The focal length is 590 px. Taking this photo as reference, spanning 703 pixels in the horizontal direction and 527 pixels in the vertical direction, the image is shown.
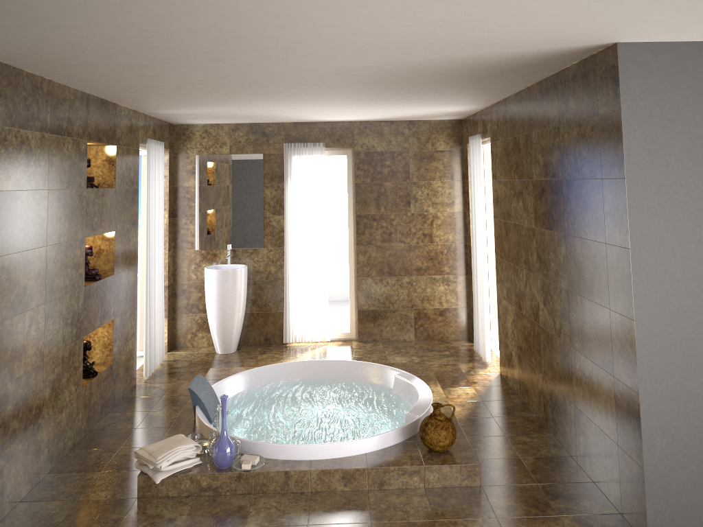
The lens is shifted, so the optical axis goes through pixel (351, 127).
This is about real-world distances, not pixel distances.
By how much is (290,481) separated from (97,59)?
105 inches

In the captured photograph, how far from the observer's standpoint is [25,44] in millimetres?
2908

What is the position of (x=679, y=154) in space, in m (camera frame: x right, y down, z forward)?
(1.70, 0.14, 3.07)

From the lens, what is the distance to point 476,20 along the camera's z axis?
8.68ft

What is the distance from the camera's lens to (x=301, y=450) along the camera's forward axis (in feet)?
11.8

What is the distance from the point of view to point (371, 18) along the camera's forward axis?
8.42 ft

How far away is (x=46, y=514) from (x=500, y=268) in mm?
3817

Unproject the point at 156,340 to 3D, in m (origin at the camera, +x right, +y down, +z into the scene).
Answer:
(-1.93, 2.11, 5.88)

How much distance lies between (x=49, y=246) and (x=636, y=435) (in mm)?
3566

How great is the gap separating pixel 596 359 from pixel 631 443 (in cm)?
49

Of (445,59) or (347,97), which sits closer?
(445,59)

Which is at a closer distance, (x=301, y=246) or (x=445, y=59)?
(x=445, y=59)

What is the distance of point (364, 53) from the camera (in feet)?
10.8

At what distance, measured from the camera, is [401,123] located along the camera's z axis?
6.90 meters

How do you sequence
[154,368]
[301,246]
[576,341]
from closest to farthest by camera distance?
[576,341] → [154,368] → [301,246]

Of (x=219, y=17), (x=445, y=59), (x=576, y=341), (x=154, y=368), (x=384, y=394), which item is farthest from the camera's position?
(x=154, y=368)

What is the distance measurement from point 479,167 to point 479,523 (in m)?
3.40

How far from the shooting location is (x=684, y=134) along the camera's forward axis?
3.08 meters

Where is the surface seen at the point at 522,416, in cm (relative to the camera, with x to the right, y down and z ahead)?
(130, 219, 449)

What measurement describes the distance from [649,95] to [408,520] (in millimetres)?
2581

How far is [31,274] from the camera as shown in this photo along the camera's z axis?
3.58 m

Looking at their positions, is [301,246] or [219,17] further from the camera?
[301,246]

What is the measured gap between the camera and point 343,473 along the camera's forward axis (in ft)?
11.4
